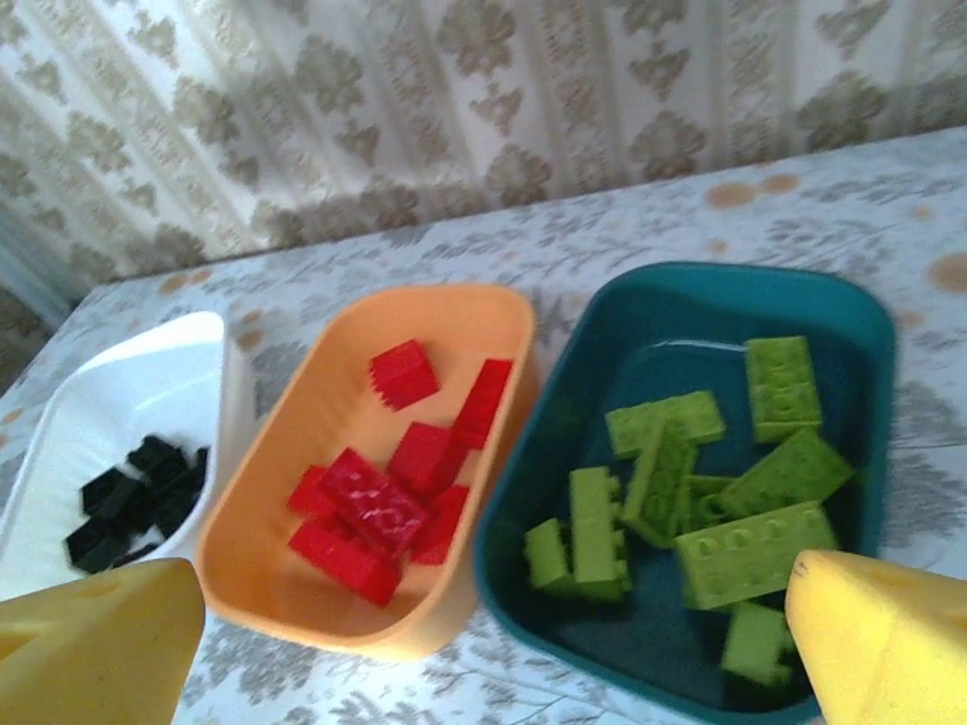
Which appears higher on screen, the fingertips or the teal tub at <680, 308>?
the teal tub at <680, 308>
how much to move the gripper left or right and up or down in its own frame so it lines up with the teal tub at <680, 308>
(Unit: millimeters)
126 mm to the right and 59 mm down
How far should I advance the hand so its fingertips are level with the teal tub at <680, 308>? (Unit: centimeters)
29.2 cm
